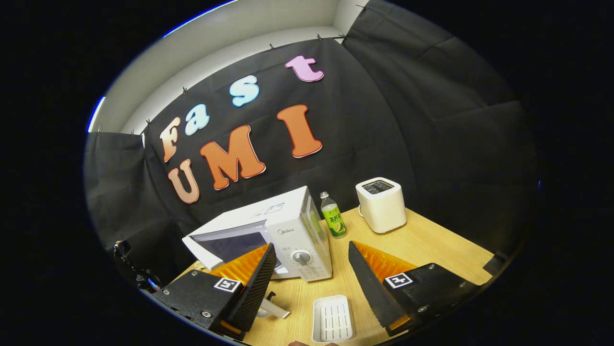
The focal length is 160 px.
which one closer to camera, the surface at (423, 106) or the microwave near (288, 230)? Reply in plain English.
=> Of the two, the surface at (423, 106) and the microwave near (288, 230), the one nearest the camera is the microwave near (288, 230).
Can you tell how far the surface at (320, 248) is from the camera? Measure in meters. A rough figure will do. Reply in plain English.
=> The depth of the surface at (320, 248) is 0.35 m.
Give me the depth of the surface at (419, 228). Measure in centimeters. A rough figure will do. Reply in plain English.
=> Relative to the camera, the surface at (419, 228) sits at a depth of 38 cm.
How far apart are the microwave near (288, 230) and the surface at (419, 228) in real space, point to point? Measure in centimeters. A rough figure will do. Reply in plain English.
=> distance from the microwave near (288, 230) to the surface at (419, 228) is roughly 43 cm
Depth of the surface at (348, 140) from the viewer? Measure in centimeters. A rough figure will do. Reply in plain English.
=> Looking through the camera, the surface at (348, 140) is about 80 cm away.
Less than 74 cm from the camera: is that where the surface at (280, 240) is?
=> yep
